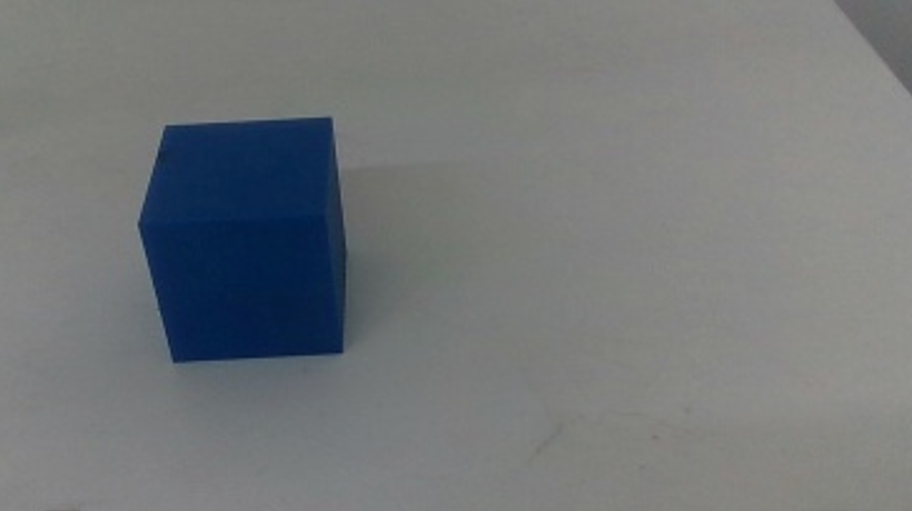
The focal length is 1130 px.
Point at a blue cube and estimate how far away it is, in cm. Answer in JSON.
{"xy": [241, 224], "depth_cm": 30.1}
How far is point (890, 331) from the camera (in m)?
0.33
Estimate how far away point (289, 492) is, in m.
0.29
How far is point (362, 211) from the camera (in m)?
0.39
